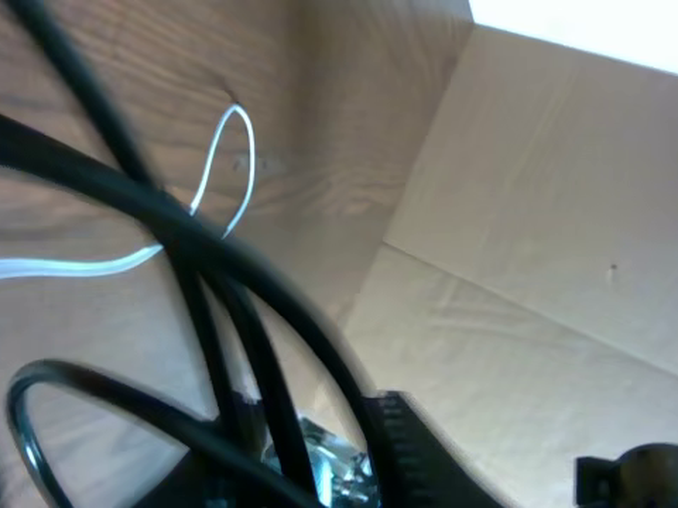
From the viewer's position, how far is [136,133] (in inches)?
10.02

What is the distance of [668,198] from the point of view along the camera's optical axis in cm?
71.1

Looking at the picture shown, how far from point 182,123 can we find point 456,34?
58.7cm

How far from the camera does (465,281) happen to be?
832 mm

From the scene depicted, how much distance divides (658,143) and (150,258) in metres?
0.748

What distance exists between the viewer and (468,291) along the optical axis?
0.832 meters

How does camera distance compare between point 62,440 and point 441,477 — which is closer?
point 441,477

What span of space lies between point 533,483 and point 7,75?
939mm

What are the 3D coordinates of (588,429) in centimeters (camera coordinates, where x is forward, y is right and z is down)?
(78.7, 42.0, 29.7)

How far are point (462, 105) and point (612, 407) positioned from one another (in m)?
0.565

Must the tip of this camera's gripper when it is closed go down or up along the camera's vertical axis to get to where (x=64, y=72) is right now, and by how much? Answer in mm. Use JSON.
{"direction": "up", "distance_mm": 115}

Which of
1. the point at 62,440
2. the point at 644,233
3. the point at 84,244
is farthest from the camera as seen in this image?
the point at 644,233

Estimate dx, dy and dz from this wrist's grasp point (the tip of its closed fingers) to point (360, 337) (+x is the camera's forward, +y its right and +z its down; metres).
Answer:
(0.814, 0.047, 0.132)

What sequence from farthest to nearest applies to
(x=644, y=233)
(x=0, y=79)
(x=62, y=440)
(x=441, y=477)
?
1. (x=644, y=233)
2. (x=62, y=440)
3. (x=0, y=79)
4. (x=441, y=477)

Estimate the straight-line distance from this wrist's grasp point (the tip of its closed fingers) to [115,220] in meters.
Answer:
0.223

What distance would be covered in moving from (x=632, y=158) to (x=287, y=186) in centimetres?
57.8

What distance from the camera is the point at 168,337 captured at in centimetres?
37.5

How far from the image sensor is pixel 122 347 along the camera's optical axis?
0.326 meters

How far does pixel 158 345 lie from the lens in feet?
1.203

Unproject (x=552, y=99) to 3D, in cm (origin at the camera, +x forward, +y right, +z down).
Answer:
(75.3, 34.5, -25.0)

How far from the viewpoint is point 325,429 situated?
946 millimetres

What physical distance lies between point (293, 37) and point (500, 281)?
60.0 centimetres

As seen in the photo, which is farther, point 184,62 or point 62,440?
point 62,440

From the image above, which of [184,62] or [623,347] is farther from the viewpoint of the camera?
[623,347]

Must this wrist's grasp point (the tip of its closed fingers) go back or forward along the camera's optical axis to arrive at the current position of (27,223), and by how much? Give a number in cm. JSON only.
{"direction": "forward", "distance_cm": 12.3}

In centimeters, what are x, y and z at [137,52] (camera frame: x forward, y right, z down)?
(23.2, -10.5, -10.5)

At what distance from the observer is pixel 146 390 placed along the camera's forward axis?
1.238ft
